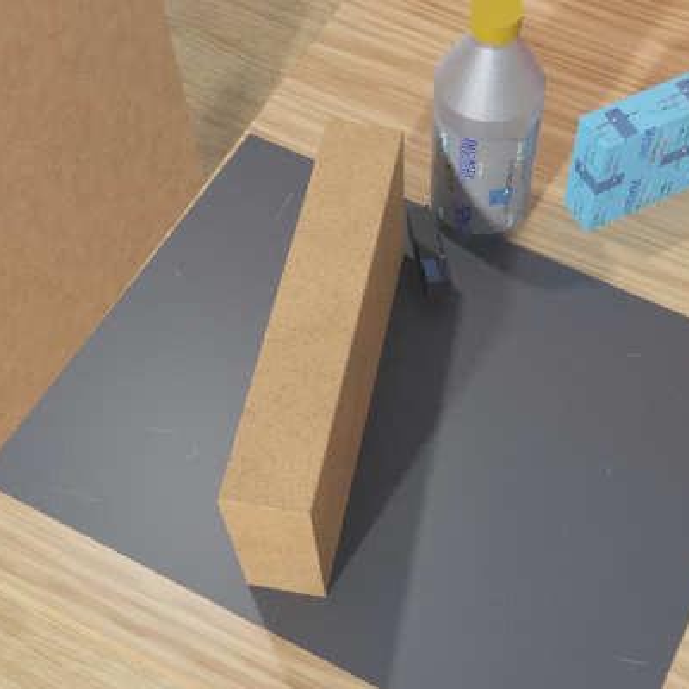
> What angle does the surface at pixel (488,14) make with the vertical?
~89°.
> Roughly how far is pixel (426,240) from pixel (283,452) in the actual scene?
~24 centimeters.
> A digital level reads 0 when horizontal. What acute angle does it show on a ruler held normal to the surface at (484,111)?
~31°.
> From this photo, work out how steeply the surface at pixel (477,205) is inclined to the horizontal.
~90°.
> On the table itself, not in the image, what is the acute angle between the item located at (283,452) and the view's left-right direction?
~78°.
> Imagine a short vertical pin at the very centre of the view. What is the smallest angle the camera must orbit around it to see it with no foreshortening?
~58°.
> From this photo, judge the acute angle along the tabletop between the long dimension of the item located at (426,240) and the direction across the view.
~79°.
